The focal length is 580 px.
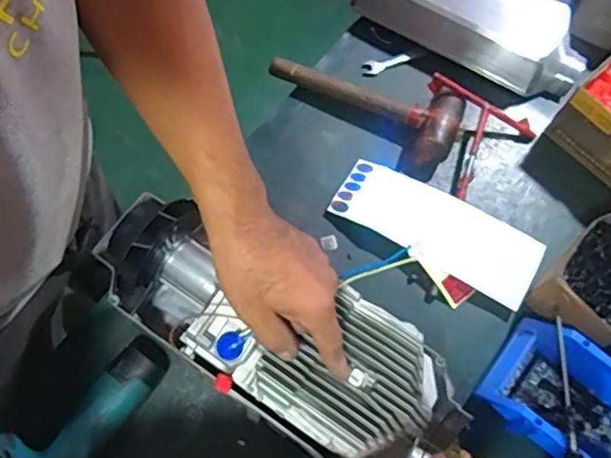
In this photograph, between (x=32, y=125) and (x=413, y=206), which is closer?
(x=32, y=125)

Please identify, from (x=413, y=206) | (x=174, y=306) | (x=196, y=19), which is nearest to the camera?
(x=196, y=19)

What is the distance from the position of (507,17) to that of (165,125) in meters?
0.601

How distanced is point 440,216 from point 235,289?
38.2 centimetres

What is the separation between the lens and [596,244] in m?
0.690

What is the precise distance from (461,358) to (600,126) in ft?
1.141

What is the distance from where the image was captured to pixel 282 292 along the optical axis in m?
0.424

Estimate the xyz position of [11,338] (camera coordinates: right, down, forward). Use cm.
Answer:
(-29.6, 11.0, 58.7)

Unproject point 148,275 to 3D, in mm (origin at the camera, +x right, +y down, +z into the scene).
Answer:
(-149, 44, 550)

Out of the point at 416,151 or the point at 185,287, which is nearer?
the point at 185,287

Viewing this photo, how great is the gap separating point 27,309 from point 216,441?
0.245 metres

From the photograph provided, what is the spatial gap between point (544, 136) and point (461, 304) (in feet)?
0.976

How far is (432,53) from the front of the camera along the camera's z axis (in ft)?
2.810

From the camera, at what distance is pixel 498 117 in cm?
80.9

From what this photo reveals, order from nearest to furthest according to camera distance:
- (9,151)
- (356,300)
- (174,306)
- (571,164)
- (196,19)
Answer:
(9,151) → (196,19) → (356,300) → (174,306) → (571,164)

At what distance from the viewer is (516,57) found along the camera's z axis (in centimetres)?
78.9

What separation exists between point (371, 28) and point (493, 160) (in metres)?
0.271

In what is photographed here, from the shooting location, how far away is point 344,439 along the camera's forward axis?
0.482 m

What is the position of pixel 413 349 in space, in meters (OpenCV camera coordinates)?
(0.093, 0.104, 0.506)

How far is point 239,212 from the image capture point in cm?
41.0

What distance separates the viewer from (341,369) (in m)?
0.485

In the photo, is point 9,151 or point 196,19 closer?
point 9,151

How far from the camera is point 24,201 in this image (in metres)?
0.332
